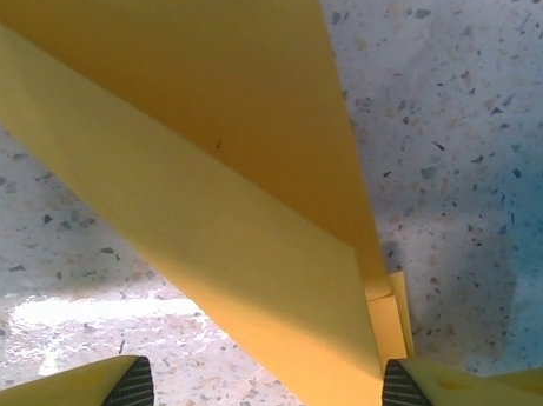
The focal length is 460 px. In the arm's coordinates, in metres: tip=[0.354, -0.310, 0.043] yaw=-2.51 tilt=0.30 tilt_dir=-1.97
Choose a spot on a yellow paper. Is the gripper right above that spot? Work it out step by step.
Yellow paper: at (192, 28)
Where the gripper would land: (244, 317)
Error right in the image ≈ -0.010 m
Error up in the image ≈ 0.068 m
Image right, in the arm's axes = (cos(yaw), sin(yaw)) = (cos(-2.51), sin(-2.51)) = (-0.807, -0.590)
Image up, in the arm's axes = (-sin(yaw), cos(yaw)) = (0.590, -0.807)
Move = error right × image right + error up × image up = -0.010 × (-0.807, -0.590) + 0.068 × (0.590, -0.807) = (0.048, -0.049) m
Target = tip + move = (0.354, -0.310) + (0.048, -0.049) = (0.402, -0.359) m
Length of the move = √(0.048² + (-0.049)²) = 0.069 m
Lined up (within 0.02 m)? 0.069 ≥ 0.02, so no
